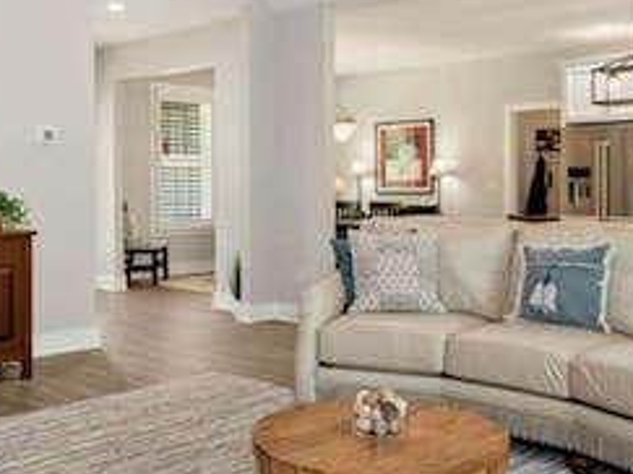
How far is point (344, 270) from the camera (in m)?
4.363
